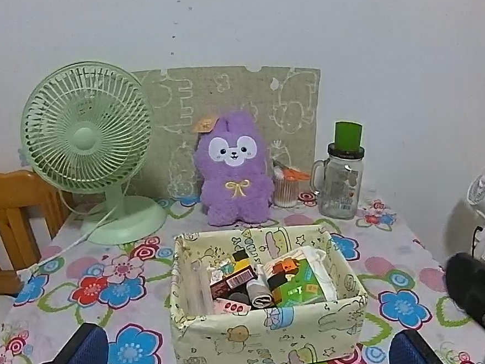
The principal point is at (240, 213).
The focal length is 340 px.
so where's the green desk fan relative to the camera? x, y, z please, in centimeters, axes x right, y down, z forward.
(-23.0, -15.4, 43.8)
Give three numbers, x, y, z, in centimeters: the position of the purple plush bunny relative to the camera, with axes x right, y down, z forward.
(-2.7, -12.2, 62.3)
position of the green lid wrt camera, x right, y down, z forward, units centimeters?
(18.9, -17.8, 59.6)
